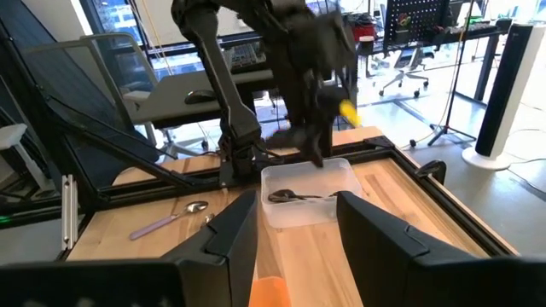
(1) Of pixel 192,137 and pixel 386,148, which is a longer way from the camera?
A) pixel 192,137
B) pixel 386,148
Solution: A
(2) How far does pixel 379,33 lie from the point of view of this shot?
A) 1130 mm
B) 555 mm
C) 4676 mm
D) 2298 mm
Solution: D
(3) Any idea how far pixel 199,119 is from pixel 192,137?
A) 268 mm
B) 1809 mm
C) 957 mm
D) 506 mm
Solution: B
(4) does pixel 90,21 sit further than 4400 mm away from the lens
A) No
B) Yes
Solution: A
